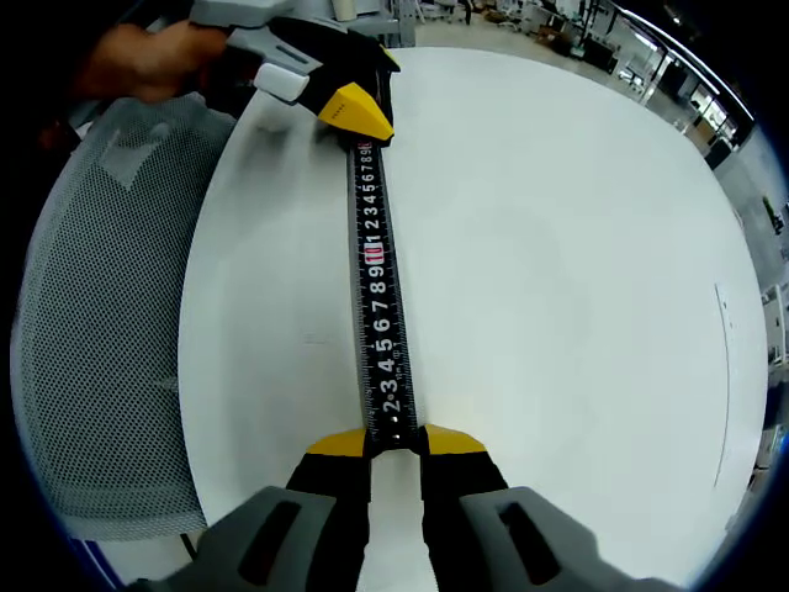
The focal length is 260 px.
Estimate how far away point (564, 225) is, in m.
0.158
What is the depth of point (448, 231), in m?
0.157
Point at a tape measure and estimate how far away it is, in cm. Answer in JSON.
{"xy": [385, 364], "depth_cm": 12.0}
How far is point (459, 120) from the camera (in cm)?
19.1
